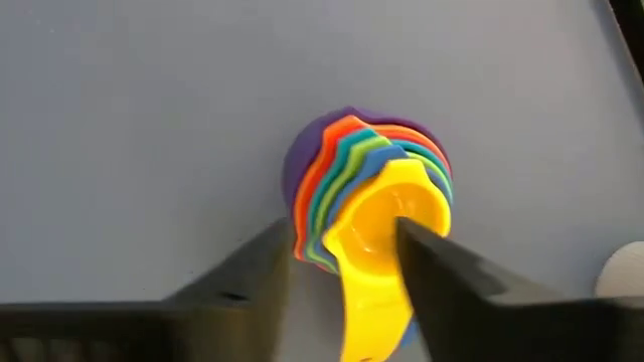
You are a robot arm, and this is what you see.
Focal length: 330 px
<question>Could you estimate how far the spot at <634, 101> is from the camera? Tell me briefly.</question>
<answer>24 centimetres or so.</answer>
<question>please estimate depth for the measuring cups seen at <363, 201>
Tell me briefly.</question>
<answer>I'd estimate 12 centimetres.</answer>
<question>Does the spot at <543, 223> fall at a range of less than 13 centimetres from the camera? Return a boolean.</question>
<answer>false</answer>
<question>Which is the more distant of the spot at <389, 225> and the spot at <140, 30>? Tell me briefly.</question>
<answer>The spot at <140, 30> is farther.</answer>
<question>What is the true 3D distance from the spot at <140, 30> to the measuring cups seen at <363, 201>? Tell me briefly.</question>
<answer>It's about 18 centimetres.</answer>
